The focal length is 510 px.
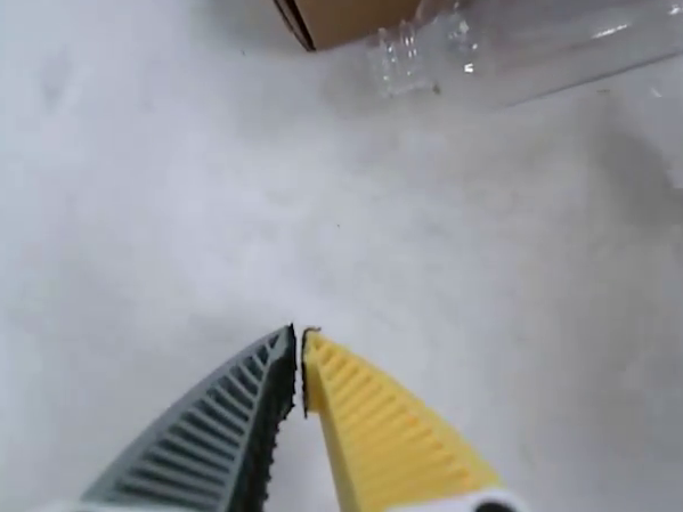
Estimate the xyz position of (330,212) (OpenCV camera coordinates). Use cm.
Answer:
(-0.4, -1.4, 16.8)

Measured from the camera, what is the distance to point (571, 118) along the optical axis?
158 millimetres

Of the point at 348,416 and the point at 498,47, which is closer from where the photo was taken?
the point at 348,416

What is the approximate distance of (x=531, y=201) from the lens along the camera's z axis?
0.510 ft

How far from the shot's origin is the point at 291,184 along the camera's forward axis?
0.568ft

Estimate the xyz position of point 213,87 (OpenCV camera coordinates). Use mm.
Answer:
(-47, -61, 189)

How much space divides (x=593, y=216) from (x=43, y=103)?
0.668 ft

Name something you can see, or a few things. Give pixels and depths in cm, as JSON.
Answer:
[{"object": "white table", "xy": [141, 193], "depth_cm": 18.5}]

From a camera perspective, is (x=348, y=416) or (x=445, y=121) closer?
(x=348, y=416)

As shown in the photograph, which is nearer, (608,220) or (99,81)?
(608,220)

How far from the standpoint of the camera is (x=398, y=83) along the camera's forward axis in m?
0.173

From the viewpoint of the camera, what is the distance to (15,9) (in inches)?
8.65

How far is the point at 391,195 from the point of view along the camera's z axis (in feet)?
0.542

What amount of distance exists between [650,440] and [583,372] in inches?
0.90

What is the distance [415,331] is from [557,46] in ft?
0.328

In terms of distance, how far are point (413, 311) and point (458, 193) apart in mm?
40

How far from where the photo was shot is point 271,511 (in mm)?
151

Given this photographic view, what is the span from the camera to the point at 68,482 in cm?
16.6
